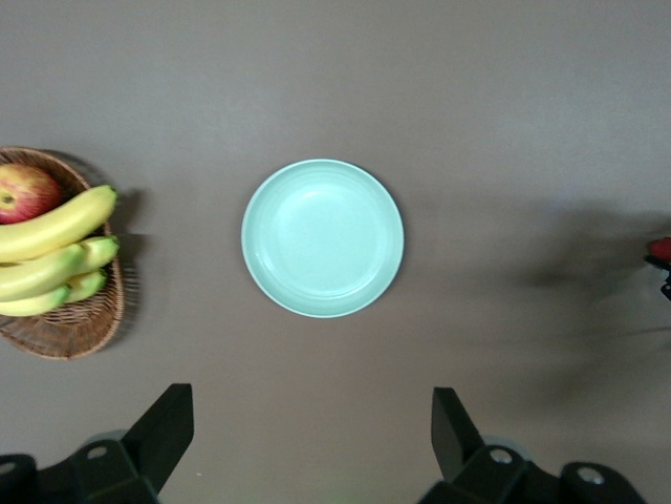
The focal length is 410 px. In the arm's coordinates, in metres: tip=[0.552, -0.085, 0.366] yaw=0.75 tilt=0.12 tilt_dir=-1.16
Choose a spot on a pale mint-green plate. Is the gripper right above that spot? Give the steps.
Pale mint-green plate: at (322, 226)
Where the gripper would land: (341, 248)
Gap right in the image ≈ -0.024 m
Gap up in the image ≈ 0.030 m
Image right, in the arm's axes = (cos(yaw), sin(yaw)) = (cos(0.75), sin(0.75)) = (0.732, 0.682)
Image up, in the arm's axes = (-sin(yaw), cos(yaw)) = (-0.682, 0.732)
Move = gap right × image right + gap up × image up = -0.024 × (0.732, 0.682) + 0.030 × (-0.682, 0.732) = (-0.038, 0.006) m
New position = tip + move = (0.552, -0.085) + (-0.038, 0.006) = (0.514, -0.079) m
Length of the move = √((-0.038)² + 0.006²) = 0.038 m
Lined up (within 0.02 m)? 0.038 ≥ 0.02, so no
